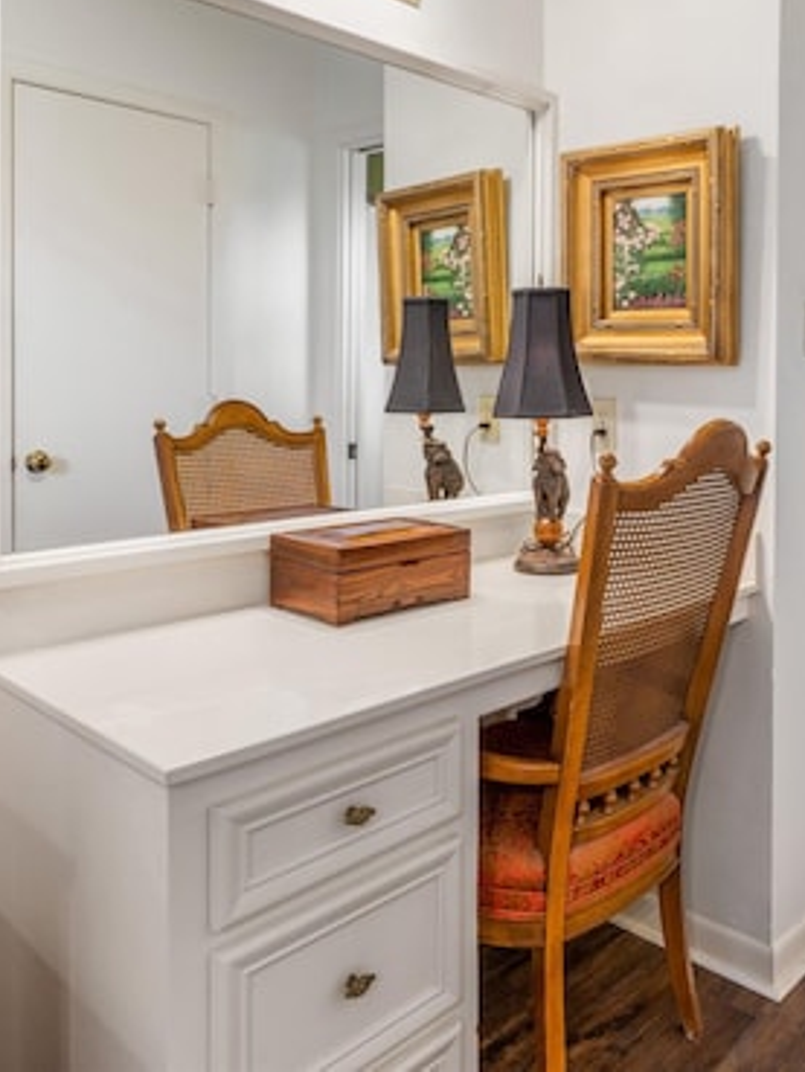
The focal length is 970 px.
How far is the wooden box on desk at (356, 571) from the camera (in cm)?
174.7
